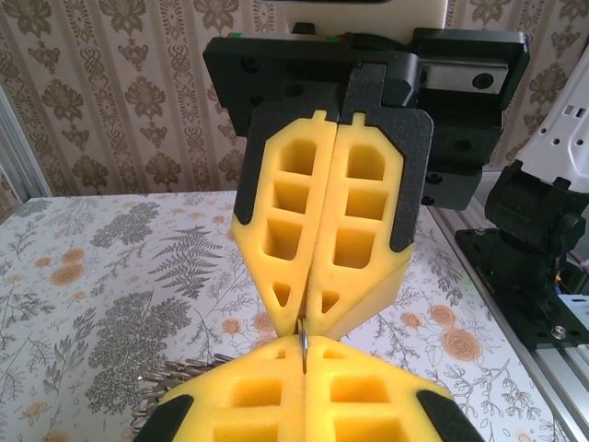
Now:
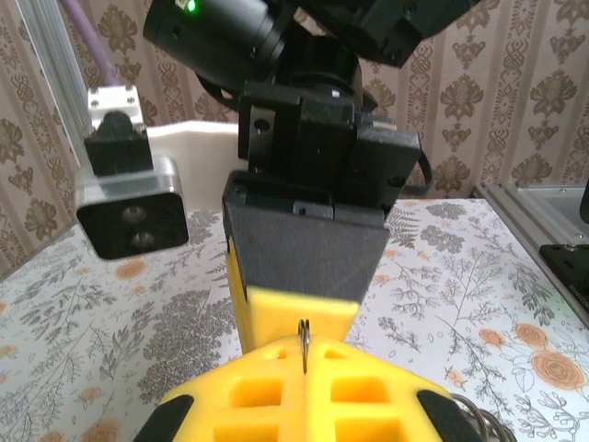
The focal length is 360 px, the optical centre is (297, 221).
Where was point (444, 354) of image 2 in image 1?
[370, 338]
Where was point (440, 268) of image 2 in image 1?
hidden
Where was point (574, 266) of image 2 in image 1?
[481, 249]
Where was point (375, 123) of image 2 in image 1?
moved
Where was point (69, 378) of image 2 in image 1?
[11, 395]
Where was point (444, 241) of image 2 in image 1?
hidden
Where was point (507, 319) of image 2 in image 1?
[424, 302]
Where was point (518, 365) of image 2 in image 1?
[430, 343]
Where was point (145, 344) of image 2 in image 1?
[90, 353]
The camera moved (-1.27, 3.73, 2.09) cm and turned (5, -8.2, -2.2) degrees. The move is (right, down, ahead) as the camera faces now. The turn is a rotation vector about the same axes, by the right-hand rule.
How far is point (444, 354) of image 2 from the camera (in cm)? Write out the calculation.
In image 1: (370, 338)
Lens distortion: small
With the camera's turn undone = (370, 338) rotated by (-5, 8.2, 2.2) degrees = (424, 384)
Disparity in y = 384 - 354 = 30 px
Pixels from centre = 384 - 221 = 163 px
Depth = (focal length × move down - pixels from centre × move ahead) / disparity = (360 × 3.73 - 163 × 2.09) / 30 = (1342.8 - 340.67) / 30 = 1002.13 / 30 = 33.4 cm
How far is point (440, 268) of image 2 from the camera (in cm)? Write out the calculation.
In image 1: hidden, so can't triangulate
Depth by eye ≈ 45.2 cm
